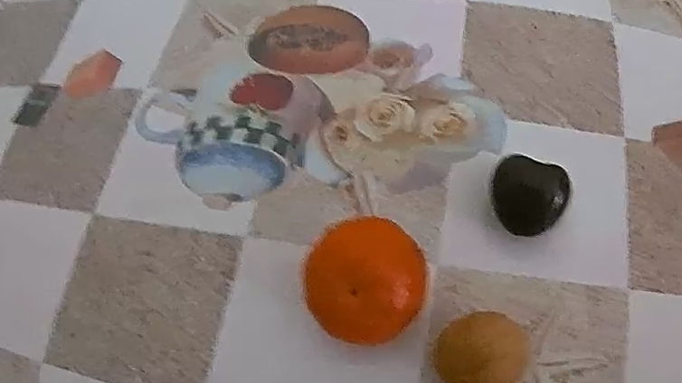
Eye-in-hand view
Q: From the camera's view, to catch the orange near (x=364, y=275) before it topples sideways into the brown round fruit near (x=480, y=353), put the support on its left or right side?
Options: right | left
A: right
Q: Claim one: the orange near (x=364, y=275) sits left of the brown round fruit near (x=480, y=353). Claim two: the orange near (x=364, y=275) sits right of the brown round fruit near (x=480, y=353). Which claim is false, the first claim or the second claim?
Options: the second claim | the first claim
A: the second claim
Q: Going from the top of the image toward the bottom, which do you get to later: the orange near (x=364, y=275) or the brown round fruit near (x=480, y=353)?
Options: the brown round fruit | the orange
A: the brown round fruit
